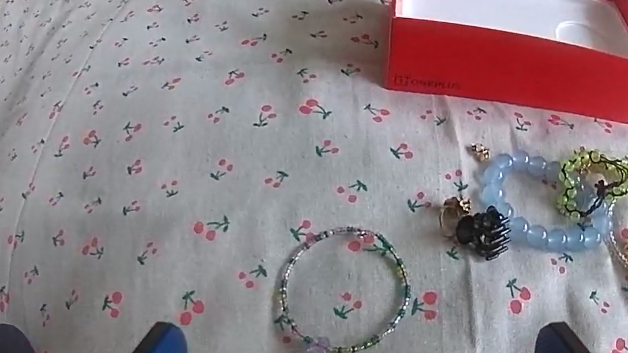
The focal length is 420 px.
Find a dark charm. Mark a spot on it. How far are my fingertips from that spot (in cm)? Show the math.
Where the fingertips would meet: at (357, 319), depth: about 13.1 cm
Dark charm: at (486, 231), depth: about 18.7 cm
Forward = object depth - fingertip depth = 18.7 - 13.1 = 5.6 cm
Right of the fingertips: about 6.0 cm
Down from the fingertips: about -2.5 cm
Straight-line distance = sqrt(forward^2 + right^2 + down^2) = sqrt(5.6^2 + 6.0^2 + (-2.5)^2) = 8.6 cm
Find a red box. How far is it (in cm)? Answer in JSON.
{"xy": [501, 0], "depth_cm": 24.4}
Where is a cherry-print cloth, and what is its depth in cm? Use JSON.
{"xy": [171, 106], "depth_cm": 24.1}
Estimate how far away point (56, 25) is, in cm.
34.7
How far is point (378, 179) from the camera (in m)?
0.213
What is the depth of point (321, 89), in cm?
24.0
